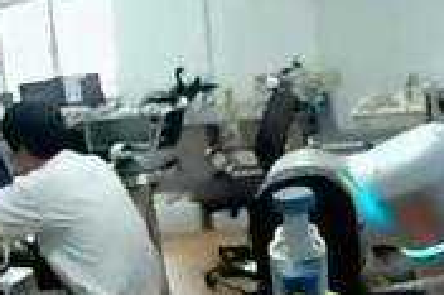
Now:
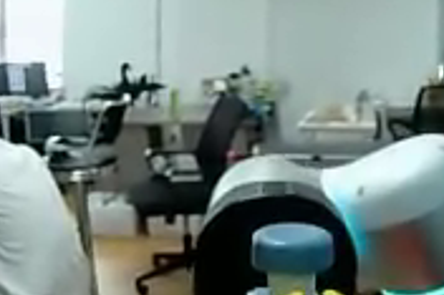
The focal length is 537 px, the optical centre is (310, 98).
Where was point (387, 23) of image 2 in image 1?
[430, 6]
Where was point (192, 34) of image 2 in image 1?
[242, 32]
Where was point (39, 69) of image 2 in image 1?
[93, 79]
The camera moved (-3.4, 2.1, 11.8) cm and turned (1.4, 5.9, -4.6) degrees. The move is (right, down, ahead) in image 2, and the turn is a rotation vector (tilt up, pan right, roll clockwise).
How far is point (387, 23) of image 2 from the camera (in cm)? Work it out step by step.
Match in image 1: (430, 6)
Lens distortion: small
Corrected for the turn = (430, 6) rotated by (-1.4, -5.9, 4.6) degrees = (379, 28)
Shift in x = 379 - 387 = -8 px, too small to triangulate
Estimated depth: about 498.3 cm
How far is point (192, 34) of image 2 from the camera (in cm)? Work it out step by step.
Match in image 1: (242, 32)
Lens distortion: small
Corrected for the turn = (242, 32) rotated by (-1.4, -5.9, 4.6) degrees = (190, 37)
Shift in y = 37 - 34 = 3 px, too small to triangulate
Estimated depth: about 488.0 cm
